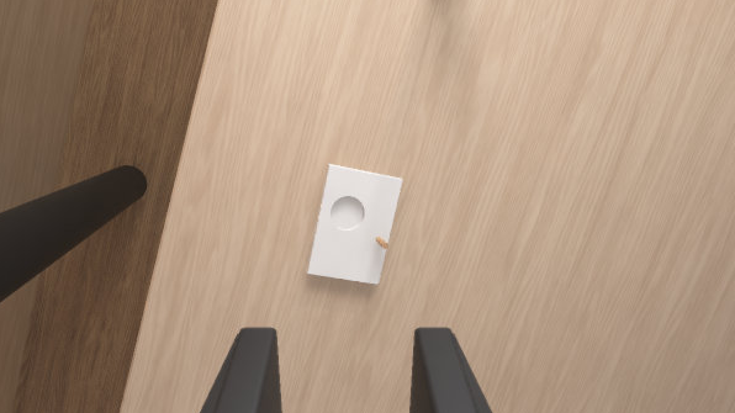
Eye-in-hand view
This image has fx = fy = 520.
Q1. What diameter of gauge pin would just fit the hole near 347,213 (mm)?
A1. 30

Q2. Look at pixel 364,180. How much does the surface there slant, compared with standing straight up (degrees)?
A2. 90

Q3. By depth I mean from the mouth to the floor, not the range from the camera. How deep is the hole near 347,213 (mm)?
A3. 5

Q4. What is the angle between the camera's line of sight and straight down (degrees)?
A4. 16

